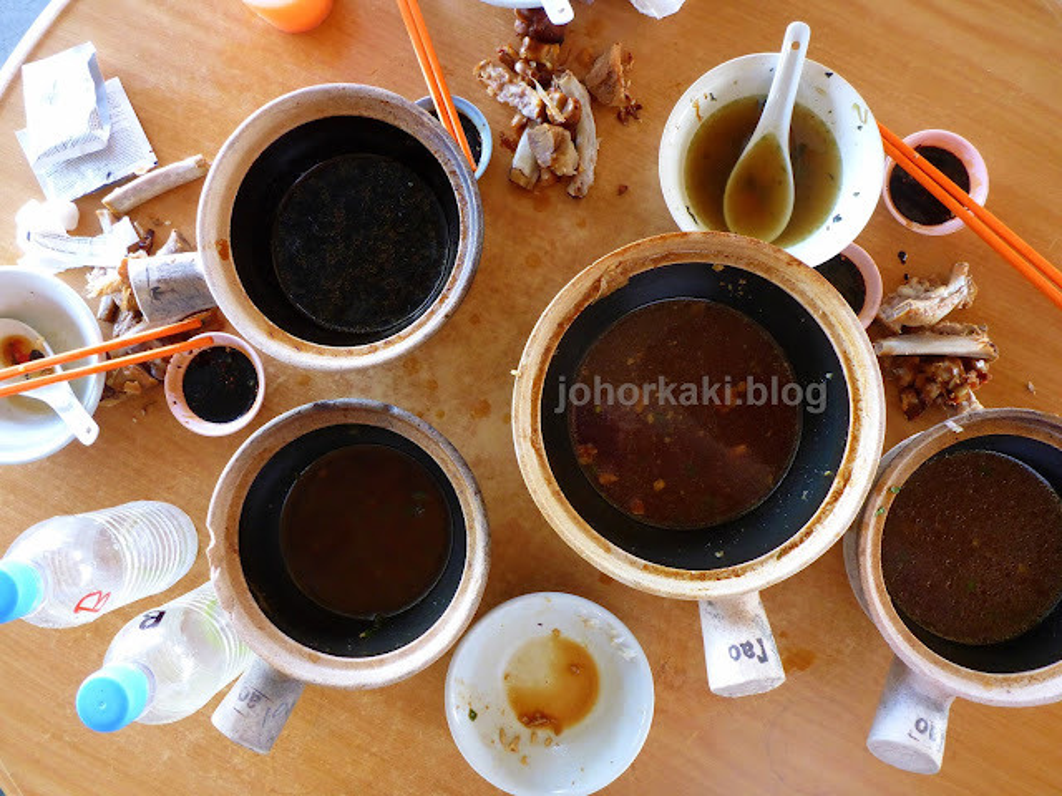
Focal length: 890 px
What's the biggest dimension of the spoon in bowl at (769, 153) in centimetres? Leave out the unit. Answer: 13.2
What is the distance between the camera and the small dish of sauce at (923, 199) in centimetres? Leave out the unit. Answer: 55.2
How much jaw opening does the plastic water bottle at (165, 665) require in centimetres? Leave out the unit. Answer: 6.2
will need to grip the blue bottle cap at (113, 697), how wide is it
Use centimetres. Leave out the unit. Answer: 3.9
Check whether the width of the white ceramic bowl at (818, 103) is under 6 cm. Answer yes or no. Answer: no
